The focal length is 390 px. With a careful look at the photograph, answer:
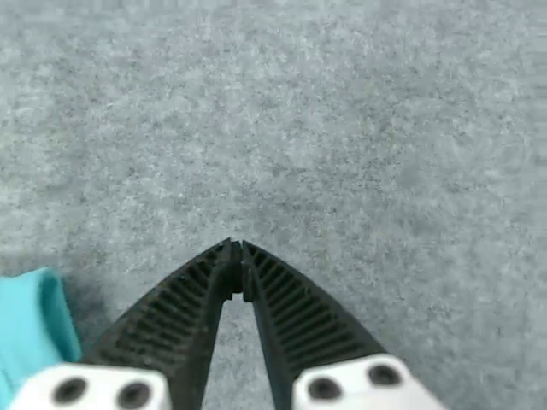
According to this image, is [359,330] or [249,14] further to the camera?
[249,14]

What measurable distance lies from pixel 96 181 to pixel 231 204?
2.48 inches

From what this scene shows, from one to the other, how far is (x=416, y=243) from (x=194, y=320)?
13.4 cm

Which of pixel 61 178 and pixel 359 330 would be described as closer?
pixel 359 330

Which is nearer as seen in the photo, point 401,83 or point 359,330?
point 359,330

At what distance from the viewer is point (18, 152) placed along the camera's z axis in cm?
17.9

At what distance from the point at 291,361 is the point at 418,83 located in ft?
0.583

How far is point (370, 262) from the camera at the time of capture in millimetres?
188

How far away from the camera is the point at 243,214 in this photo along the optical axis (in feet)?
0.609

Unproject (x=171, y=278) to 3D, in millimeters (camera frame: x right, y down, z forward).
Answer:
(-27, 22, 107)

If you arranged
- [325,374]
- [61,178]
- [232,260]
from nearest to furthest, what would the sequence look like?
[325,374]
[232,260]
[61,178]

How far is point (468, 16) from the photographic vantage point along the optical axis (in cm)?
22.3

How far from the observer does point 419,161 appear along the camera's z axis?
0.202m

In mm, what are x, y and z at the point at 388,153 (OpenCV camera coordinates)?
(62, -24, 201)

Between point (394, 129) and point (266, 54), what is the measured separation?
78 mm

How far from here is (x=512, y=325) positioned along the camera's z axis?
18.9 centimetres

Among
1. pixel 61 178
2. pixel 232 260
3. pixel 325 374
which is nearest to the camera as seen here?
pixel 325 374

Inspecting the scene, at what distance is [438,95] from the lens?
0.693 ft

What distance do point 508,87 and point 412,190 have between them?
0.279 ft

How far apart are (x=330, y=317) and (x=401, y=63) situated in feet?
0.542

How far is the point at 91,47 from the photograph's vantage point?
0.193 meters

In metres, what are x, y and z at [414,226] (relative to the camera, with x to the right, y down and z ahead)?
(0.072, 0.013, 0.194)

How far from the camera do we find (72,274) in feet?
0.559
